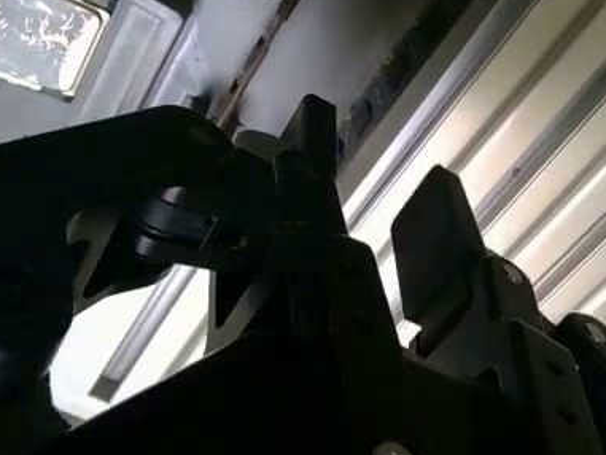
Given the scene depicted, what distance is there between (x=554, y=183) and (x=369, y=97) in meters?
0.08

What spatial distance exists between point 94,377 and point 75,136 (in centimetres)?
20.3

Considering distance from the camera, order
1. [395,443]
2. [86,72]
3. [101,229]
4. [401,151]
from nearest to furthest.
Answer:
[395,443] → [101,229] → [86,72] → [401,151]

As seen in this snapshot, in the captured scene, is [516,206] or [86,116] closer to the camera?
[86,116]

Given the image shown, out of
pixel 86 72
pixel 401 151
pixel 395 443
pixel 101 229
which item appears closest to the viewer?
pixel 395 443

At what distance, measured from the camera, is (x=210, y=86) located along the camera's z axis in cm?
18.9

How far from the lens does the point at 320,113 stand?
0.441 ft

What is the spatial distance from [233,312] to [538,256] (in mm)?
158

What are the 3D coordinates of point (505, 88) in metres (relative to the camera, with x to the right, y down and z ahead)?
(0.064, -0.044, 0.193)

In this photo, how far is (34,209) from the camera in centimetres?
8.1

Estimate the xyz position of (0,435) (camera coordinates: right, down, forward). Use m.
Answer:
(-0.030, 0.020, 0.066)

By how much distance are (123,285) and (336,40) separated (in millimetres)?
110

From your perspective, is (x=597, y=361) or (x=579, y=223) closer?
(x=597, y=361)

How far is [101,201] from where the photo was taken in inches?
3.40

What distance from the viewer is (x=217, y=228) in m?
0.10

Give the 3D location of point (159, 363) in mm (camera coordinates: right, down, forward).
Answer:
(-58, 55, 267)

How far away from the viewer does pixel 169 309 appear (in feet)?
0.82

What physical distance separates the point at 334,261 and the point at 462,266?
1.49 inches

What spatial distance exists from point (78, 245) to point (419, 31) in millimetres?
120

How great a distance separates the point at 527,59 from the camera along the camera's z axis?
0.19 meters

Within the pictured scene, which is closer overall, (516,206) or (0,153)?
(0,153)

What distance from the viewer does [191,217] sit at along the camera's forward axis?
0.322 feet

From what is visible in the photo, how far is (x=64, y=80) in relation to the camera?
7.32 inches
